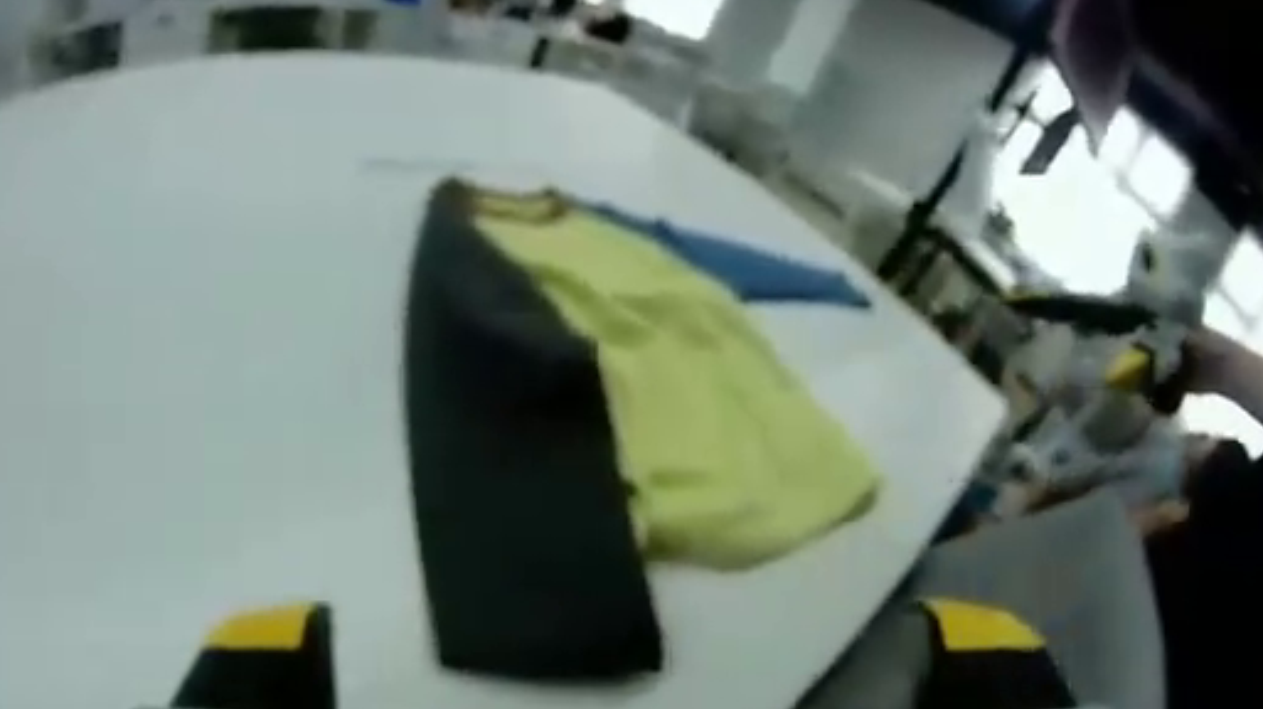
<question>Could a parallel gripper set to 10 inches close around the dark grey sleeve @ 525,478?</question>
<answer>Yes.</answer>
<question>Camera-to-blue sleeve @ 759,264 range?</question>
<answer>23.8 inches.</answer>
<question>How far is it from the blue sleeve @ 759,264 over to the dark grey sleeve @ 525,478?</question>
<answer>18.0 inches.</answer>
